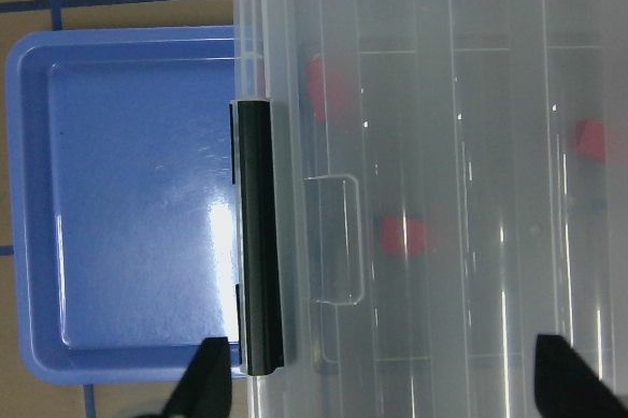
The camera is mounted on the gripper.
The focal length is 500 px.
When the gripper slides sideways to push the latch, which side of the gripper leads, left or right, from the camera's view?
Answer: left
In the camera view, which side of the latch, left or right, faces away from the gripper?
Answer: left
